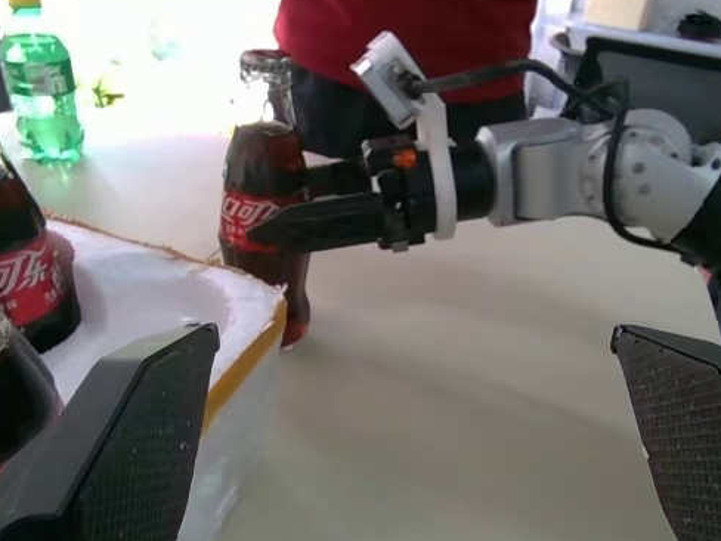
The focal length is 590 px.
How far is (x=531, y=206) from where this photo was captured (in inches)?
13.35

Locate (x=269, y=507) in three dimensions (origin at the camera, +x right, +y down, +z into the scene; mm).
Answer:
(-43, 112, 270)

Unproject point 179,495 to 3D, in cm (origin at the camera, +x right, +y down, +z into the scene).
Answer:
(-2.6, 3.2, 8.2)

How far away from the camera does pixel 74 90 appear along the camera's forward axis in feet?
1.991

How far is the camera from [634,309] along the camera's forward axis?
17.83 inches

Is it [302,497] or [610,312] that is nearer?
[302,497]

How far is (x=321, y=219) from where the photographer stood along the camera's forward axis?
316 mm

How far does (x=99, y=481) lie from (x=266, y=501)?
0.756 feet

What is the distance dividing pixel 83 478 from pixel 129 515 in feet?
0.035

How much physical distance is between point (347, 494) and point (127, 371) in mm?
229

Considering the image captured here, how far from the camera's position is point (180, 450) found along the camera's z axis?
0.083 meters

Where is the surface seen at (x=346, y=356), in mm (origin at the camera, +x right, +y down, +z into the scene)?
(-9, 55, 371)

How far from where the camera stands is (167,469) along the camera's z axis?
0.078 m

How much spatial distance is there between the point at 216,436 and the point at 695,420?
0.178 meters

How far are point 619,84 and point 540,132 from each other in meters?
0.050

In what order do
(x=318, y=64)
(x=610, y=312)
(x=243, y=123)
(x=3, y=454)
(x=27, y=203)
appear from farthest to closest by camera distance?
(x=318, y=64) → (x=610, y=312) → (x=243, y=123) → (x=27, y=203) → (x=3, y=454)

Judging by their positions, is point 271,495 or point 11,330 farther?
point 271,495

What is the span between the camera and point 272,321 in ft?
0.784

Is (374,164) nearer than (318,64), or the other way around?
(374,164)

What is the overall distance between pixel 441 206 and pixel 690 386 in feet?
0.823

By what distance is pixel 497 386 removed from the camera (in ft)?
1.173

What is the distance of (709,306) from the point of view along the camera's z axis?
0.466m

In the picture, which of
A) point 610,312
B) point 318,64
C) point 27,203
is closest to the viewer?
point 27,203
